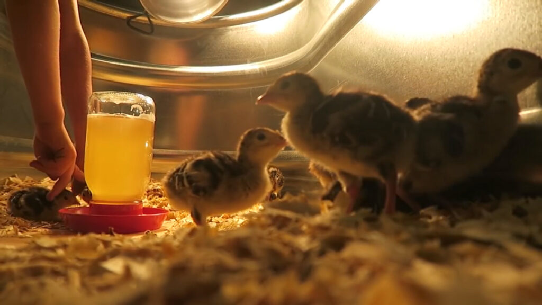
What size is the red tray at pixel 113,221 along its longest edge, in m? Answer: Around 0.125 m long.
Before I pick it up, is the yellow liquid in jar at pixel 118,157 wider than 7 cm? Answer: yep
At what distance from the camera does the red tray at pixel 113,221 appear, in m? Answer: That's 0.772 m.
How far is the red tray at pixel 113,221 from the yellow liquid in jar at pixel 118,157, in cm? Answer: Around 11.7 cm.
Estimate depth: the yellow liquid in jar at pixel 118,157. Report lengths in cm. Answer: Maybe 85.8 cm.
